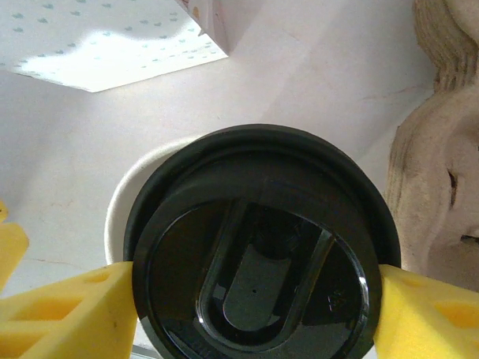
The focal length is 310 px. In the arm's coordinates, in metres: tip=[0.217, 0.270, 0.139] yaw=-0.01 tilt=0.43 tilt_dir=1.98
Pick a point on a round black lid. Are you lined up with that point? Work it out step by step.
Round black lid: pixel (252, 241)
Spot straight below the gripper: (255, 280)
Offset right in the picture ≈ 0.001 m
Offset up in the picture ≈ 0.016 m
Picture right, in the arm's axes = (cos(yaw), sin(yaw)) = (cos(-0.01), sin(-0.01)) = (1.000, -0.010)
Picture up, in the arm's axes = (-sin(yaw), cos(yaw)) = (0.010, 1.000)
Move = offset right × picture right + offset up × picture up = 0.001 × (1.000, -0.010) + 0.016 × (0.010, 1.000) = (0.001, 0.016) m
Target = tip + move = (0.217, 0.270) + (0.001, 0.016) = (0.218, 0.286) m
Length of the move = √(0.001² + 0.016²) = 0.016 m
Lined up (within 0.02 m)? 0.016 < 0.02, so yes
